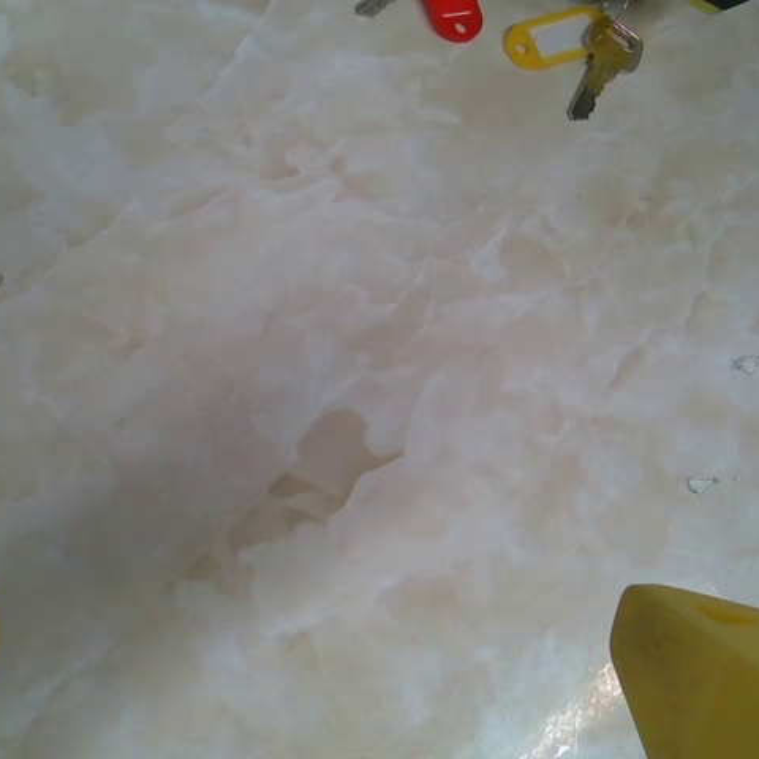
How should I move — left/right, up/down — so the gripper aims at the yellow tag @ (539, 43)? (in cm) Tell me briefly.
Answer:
Shift it 9.8 cm right and 8.7 cm up.
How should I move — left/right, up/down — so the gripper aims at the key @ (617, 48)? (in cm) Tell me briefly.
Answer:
Shift it 13.2 cm right and 8.6 cm up.
